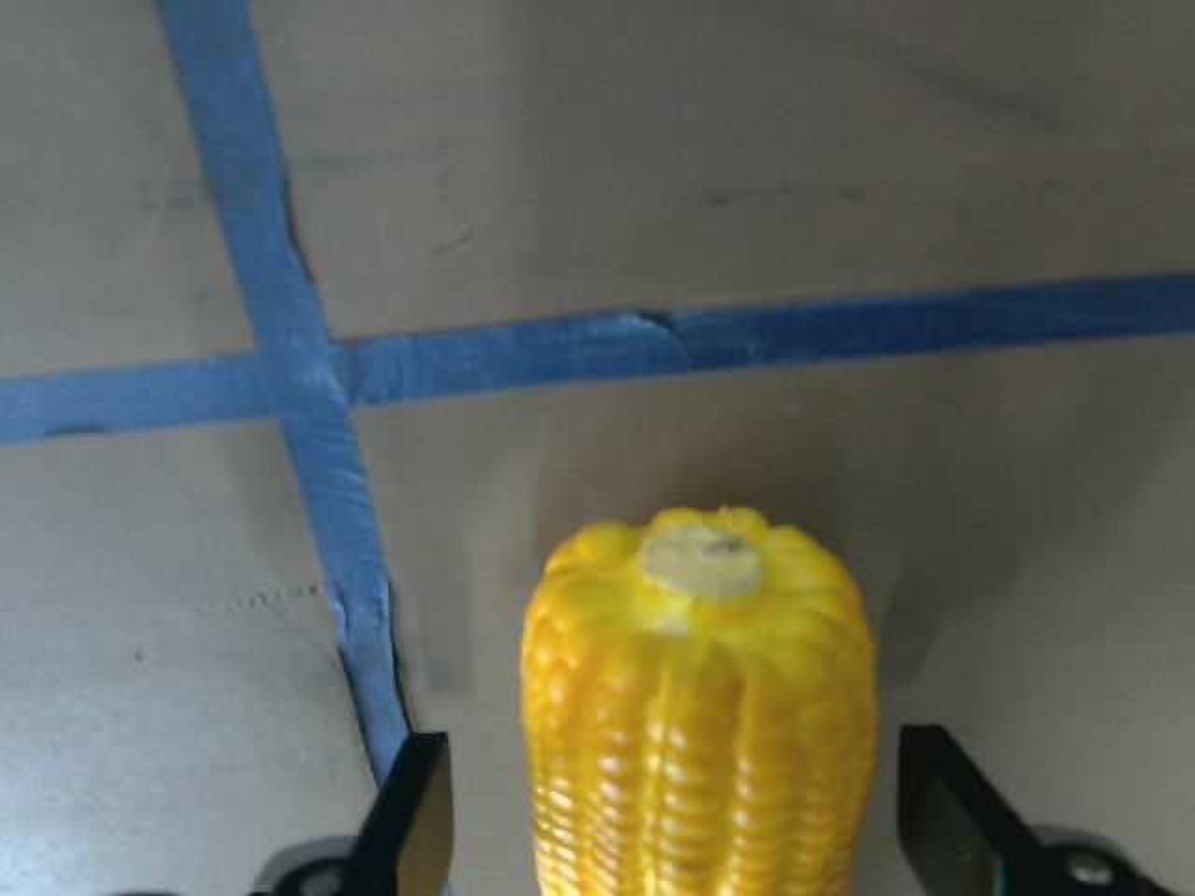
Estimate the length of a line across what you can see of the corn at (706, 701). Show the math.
Real size ≈ 4.7 cm
Opposite edges: (523, 701), (872, 701)
Size in pixels = 872 - 523 = 349 px
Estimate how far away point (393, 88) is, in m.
0.105
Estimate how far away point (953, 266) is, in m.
0.123
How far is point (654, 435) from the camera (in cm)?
13.3
